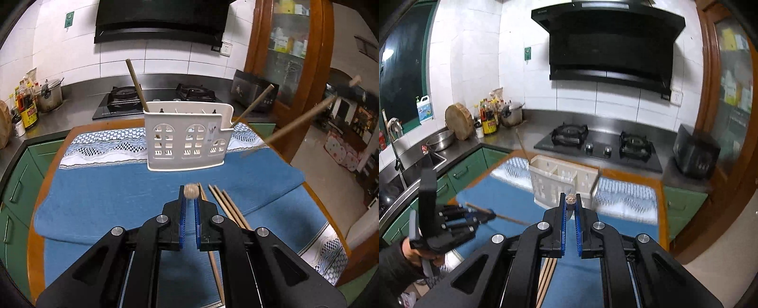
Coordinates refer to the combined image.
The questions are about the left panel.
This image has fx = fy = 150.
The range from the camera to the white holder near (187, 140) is 28.9 centimeters.
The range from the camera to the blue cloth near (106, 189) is 26.2 centimeters.
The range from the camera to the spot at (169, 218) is 7.8 centimeters.
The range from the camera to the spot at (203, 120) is 26.6 centimeters.
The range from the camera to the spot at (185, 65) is 95.6 centimeters.
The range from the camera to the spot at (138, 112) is 61.5 centimeters.
